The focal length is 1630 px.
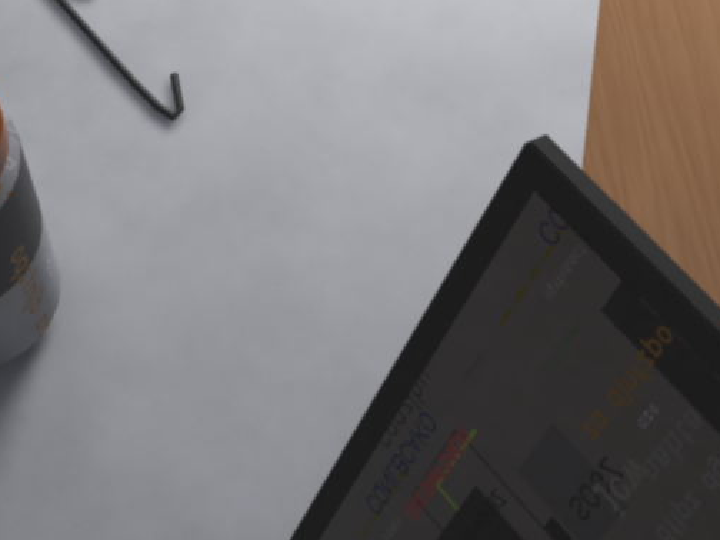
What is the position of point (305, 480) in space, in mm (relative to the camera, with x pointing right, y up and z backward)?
(-19, -74, -573)

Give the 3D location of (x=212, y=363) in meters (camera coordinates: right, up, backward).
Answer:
(-0.054, -0.034, -0.593)

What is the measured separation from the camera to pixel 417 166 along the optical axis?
2.073 feet

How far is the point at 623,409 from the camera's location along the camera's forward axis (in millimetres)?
402

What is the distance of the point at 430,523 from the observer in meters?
0.470

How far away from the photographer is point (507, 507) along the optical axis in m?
0.444

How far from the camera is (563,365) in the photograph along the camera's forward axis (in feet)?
1.350

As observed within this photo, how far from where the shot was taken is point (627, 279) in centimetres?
38.8

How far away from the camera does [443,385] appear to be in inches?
17.57

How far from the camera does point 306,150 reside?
2.080ft

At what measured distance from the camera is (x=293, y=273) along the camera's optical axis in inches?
24.01
